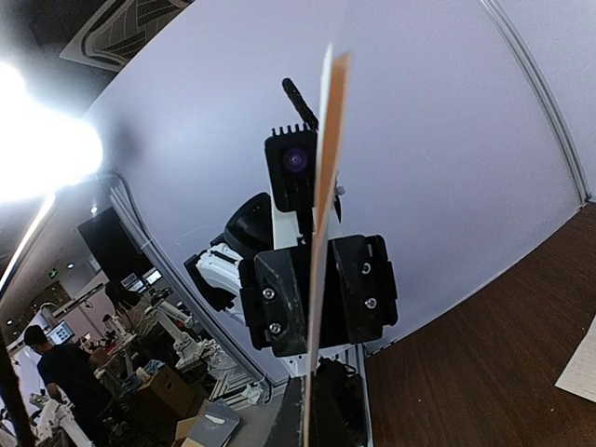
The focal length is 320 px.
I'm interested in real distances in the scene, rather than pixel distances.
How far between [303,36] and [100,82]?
2116 mm

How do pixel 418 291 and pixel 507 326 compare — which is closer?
pixel 507 326

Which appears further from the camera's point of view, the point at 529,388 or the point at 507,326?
the point at 507,326

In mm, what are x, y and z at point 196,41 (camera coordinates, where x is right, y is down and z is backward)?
(-239, -405, -606)

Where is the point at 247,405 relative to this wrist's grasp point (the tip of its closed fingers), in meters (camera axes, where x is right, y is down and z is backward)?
(-0.159, 0.471, -0.697)

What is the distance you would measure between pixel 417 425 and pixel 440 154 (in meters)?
0.540

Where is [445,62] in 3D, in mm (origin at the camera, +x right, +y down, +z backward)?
(313, -347, -583)

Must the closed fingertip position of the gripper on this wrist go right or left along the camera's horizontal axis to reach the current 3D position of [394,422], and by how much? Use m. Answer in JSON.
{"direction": "right", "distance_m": 0.164}

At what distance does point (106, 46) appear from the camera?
5.381ft

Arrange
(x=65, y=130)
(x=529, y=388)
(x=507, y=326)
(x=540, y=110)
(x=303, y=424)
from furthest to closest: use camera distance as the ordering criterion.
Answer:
(x=540, y=110)
(x=65, y=130)
(x=507, y=326)
(x=529, y=388)
(x=303, y=424)

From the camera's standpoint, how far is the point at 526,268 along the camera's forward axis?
1.881 ft

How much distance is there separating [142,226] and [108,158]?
0.196m

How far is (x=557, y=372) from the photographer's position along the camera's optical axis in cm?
33.1

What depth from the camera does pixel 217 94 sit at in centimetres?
63.3

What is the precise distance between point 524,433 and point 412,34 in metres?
0.755

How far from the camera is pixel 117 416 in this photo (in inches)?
85.39

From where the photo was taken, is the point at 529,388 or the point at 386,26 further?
the point at 386,26

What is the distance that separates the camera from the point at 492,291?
1.972ft

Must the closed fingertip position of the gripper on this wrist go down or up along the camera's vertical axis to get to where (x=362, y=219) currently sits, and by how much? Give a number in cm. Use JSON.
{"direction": "up", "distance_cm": 5.9}

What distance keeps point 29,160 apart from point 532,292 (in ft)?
3.290

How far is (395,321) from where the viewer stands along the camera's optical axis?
0.207m

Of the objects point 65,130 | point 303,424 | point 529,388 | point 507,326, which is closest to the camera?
point 303,424

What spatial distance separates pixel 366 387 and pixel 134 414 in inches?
121.40

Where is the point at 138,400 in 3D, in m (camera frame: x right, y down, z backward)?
(-1.580, 1.728, -2.422)

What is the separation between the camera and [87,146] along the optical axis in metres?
0.608

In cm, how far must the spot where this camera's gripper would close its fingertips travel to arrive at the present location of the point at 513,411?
45.8

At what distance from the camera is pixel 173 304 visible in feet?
4.141
